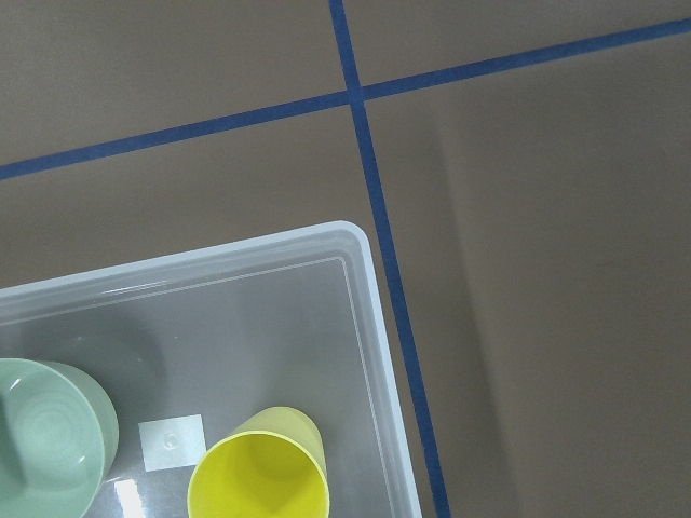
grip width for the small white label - 4.4 cm
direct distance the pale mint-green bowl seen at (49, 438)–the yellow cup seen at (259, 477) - 15.3 cm
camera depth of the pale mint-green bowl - 35.2 cm
